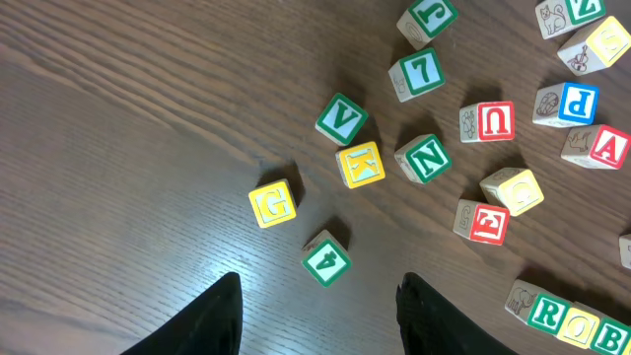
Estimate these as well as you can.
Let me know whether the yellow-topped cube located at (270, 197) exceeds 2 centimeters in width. Yep.
